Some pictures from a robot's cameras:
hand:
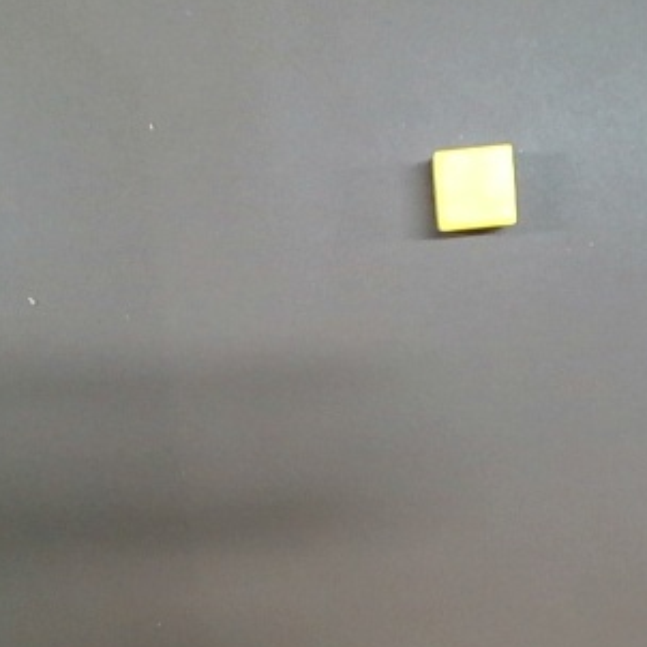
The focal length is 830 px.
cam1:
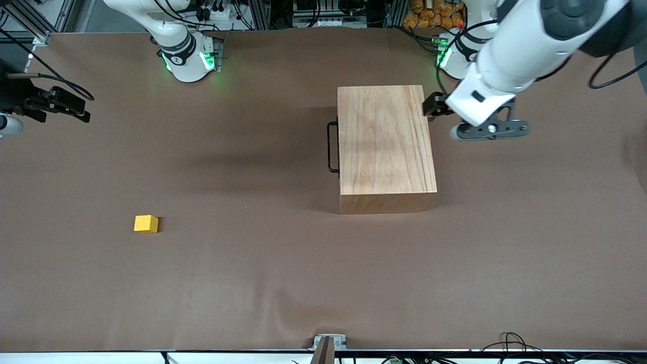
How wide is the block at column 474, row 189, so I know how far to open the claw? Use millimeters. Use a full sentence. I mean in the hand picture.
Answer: The real width of the block at column 474, row 189 is roughly 52 millimetres.
